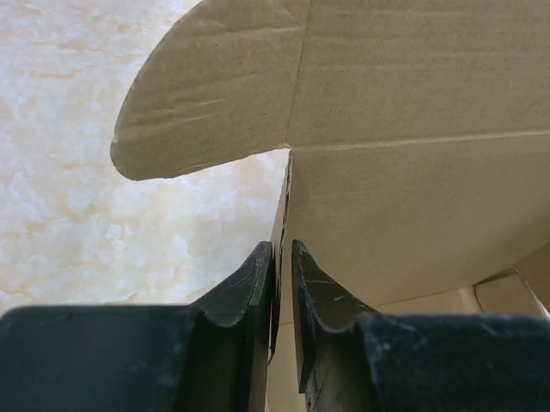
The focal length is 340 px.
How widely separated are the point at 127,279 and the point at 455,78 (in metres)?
0.306

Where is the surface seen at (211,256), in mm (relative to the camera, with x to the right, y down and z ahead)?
(-68, 50, 337)

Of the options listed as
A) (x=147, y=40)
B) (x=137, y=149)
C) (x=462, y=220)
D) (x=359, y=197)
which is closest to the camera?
(x=137, y=149)

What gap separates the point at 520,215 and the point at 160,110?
24.0 centimetres

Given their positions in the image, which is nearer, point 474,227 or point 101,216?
point 474,227

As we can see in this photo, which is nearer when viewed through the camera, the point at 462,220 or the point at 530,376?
the point at 530,376

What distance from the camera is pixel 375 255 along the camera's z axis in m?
0.226

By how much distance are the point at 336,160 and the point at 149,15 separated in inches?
18.24

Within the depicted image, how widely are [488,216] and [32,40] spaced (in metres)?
0.535

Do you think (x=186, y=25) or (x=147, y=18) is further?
(x=147, y=18)

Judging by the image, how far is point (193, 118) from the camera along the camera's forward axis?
10.4 cm

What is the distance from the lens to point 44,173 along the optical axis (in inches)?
13.60

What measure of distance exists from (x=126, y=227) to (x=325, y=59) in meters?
0.293

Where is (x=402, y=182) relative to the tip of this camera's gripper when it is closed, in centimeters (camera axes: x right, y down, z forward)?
(6.0, -3.1, 1.5)

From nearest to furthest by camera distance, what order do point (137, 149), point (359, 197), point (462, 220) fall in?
point (137, 149) → point (359, 197) → point (462, 220)

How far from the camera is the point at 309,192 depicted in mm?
153

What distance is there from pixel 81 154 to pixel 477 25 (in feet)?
1.237

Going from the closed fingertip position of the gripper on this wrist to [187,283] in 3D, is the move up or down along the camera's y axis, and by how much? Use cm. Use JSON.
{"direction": "down", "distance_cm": 5.5}

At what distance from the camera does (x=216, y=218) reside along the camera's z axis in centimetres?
35.5

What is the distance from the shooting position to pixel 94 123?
0.381m

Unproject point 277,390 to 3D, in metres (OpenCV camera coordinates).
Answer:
(-0.002, 0.157, 0.284)

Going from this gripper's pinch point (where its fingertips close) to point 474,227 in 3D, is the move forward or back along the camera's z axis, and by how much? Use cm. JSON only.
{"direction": "forward", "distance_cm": 7.7}

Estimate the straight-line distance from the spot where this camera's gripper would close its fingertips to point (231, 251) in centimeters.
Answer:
20.1

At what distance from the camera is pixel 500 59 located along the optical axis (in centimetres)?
12.0

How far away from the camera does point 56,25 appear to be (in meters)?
0.434

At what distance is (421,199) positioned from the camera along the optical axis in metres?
0.182

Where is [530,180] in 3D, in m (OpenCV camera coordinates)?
(0.145, -0.015, 0.192)
